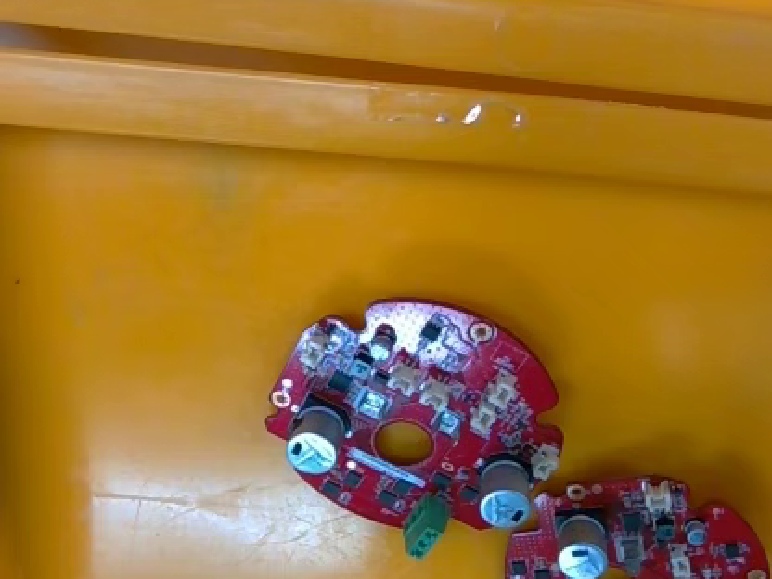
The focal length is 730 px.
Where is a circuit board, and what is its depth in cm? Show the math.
Position in the image: (704, 578)
Edges: (505, 574), (769, 574)
Size in the image = 769 - 505 = 264 px
True size ~ 9.2 cm
Depth = focal length * true size / size in the image = 730 * 9.2 / 264 = 25.4 cm
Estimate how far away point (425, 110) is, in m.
0.150
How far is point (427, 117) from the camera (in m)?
0.150
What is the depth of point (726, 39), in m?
0.143
